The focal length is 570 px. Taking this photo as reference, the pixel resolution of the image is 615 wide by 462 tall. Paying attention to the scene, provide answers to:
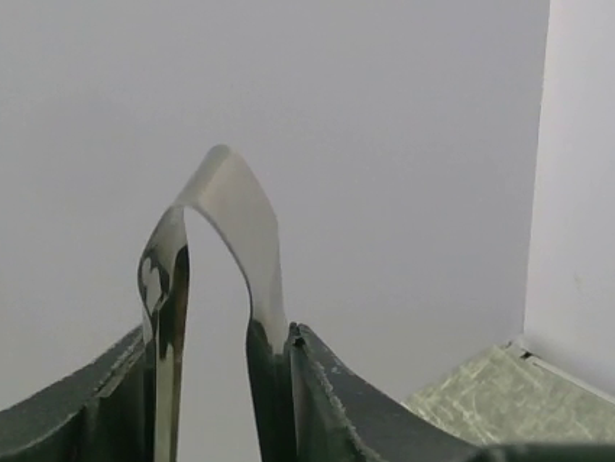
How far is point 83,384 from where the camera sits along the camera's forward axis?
0.094m

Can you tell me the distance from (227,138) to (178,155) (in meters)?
0.042

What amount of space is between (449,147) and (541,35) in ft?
0.506

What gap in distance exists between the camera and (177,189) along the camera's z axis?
0.425 m

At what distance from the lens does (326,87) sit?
479mm

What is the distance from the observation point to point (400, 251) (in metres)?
0.589

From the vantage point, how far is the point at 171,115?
40.7cm

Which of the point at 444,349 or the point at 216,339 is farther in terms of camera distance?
the point at 444,349

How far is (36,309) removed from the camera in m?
0.386

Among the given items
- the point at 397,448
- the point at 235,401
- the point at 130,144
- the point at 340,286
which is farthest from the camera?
the point at 340,286

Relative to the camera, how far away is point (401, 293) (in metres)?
0.610

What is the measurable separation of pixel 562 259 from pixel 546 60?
226mm

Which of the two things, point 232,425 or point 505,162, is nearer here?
point 232,425

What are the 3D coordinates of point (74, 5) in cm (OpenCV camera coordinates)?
(-14.6, -14.2, 34.9)

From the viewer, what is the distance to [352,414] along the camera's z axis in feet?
0.282

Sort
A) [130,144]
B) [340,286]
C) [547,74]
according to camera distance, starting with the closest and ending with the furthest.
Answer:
[130,144] → [340,286] → [547,74]

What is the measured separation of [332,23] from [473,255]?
1.059 ft

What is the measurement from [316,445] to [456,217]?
556 mm

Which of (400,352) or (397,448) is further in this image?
(400,352)

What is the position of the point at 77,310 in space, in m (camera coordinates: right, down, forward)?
(-0.172, 0.059, 0.405)

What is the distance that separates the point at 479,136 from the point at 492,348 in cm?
28.3

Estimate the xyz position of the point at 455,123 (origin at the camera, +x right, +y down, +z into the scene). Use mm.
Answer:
(143, -104, 580)

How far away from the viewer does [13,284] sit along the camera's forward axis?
0.373 meters
